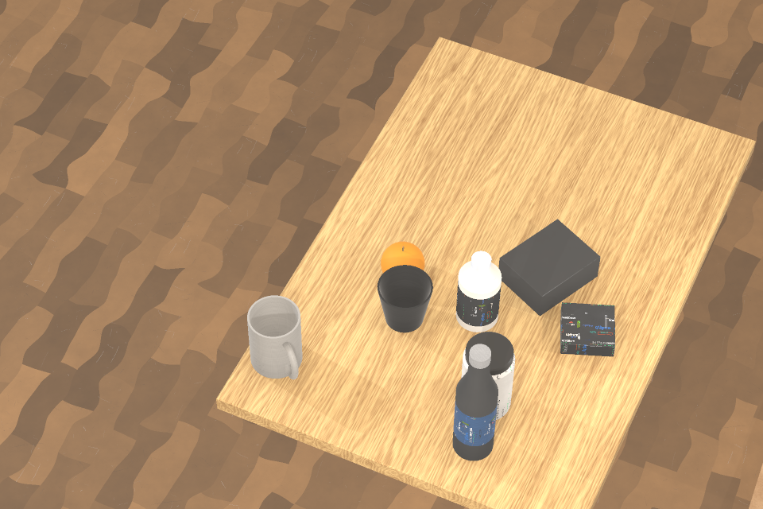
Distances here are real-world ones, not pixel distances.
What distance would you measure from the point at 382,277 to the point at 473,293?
0.144 metres

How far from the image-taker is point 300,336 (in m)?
2.808

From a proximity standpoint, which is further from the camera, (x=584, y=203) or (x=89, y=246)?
(x=89, y=246)

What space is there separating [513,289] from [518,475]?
33.3cm

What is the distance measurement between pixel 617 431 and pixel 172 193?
54.69 inches

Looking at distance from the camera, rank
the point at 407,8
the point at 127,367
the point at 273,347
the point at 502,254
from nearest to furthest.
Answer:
1. the point at 273,347
2. the point at 502,254
3. the point at 127,367
4. the point at 407,8

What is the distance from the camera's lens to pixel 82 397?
3.563 metres

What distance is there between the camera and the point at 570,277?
2.901m

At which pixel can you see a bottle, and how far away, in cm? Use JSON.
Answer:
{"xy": [475, 407], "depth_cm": 264.7}

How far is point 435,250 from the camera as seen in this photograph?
2.997 meters

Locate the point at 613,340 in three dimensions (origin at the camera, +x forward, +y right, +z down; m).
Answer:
(2.858, 0.351, 0.131)

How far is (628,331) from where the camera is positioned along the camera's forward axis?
2.902 meters

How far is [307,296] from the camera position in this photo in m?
2.940

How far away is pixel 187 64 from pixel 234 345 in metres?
0.761

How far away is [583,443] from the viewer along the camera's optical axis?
2776mm

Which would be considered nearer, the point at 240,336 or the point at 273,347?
the point at 273,347

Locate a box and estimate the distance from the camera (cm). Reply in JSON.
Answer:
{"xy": [548, 267], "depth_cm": 291.2}

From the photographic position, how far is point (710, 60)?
411.6 cm

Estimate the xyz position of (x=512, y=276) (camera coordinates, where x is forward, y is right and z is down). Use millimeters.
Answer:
(2923, 202, 34)
